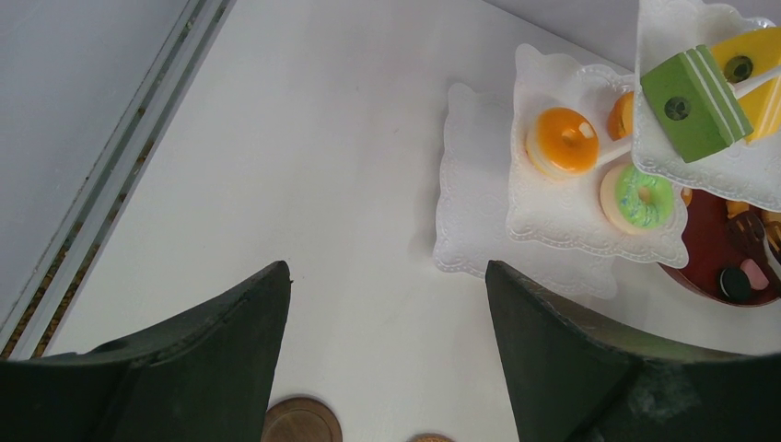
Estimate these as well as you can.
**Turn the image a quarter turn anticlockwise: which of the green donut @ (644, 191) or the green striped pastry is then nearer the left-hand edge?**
the green striped pastry

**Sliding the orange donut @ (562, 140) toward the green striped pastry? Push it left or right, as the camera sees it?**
right

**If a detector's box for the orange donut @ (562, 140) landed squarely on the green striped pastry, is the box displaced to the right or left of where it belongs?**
right

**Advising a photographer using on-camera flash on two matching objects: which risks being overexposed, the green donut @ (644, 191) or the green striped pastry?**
the green striped pastry

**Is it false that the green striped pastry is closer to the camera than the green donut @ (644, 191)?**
no

